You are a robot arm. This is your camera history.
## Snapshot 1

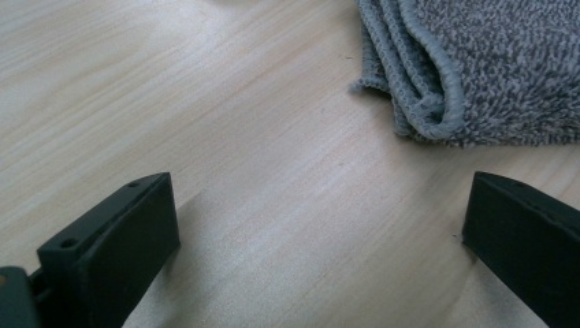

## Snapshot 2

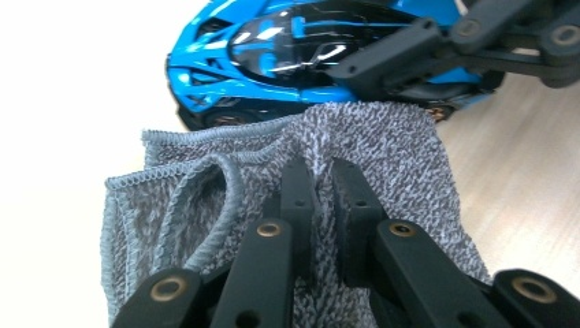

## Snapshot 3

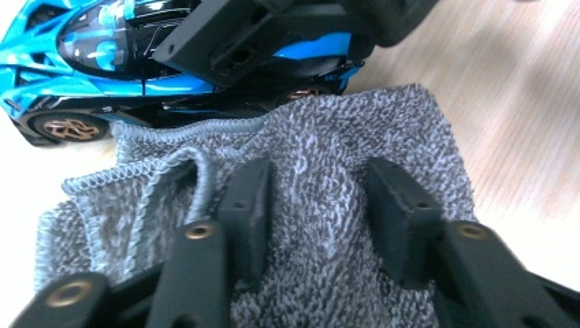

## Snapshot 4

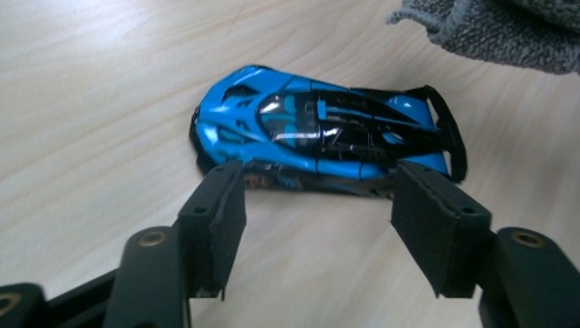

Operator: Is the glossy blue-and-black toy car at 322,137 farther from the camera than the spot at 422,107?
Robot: no
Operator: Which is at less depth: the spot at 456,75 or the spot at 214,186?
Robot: spot at 214,186
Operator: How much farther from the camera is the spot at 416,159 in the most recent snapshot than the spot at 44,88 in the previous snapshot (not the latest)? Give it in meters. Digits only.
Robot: 0.062
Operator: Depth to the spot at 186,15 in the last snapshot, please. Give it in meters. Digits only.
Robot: 0.202
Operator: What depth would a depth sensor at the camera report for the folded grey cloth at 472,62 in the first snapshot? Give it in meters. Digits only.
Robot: 0.095
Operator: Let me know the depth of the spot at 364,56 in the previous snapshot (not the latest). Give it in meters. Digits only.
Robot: 0.104
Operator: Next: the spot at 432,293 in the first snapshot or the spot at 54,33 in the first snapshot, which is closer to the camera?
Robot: spot at 432,293 in the first snapshot
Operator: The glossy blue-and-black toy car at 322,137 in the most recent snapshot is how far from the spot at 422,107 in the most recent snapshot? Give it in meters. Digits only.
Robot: 0.076
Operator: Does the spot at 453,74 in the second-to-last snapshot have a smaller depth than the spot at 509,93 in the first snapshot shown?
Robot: no
